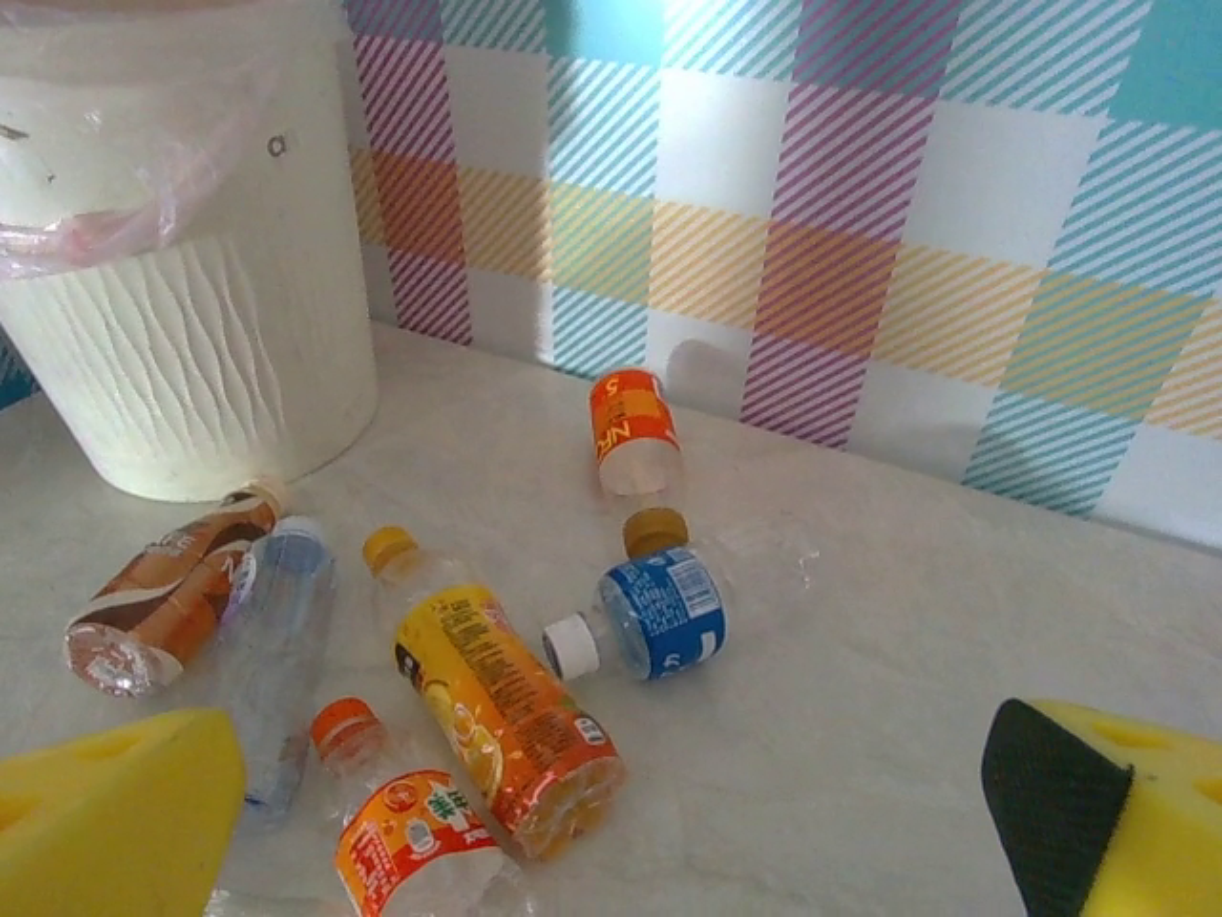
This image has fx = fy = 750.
<question>Toward the orange bottle located at x=632, y=430: does the small orange-labelled bottle located at x=407, y=841 go closer to the camera or farther from the camera?</question>
<answer>farther</answer>
<question>Relative to the brown bottle located at x=170, y=602, which way is the yellow-labelled bottle located at x=501, y=717 in the photo: right or left?</question>
<answer>right</answer>
<question>I need the image direction: is the brown bottle located at x=170, y=602 up or down from the small orange-labelled bottle located at x=407, y=841 in this shot?</question>
<answer>up</answer>
<question>The yellow-labelled bottle located at x=501, y=717 wider than 2.8 inches? (Y/N)</question>
<answer>N.</answer>
<question>right or left: where does the small orange-labelled bottle located at x=407, y=841 have to go to get to the blue-labelled bottle located at x=659, y=616?</question>
<answer>right</answer>
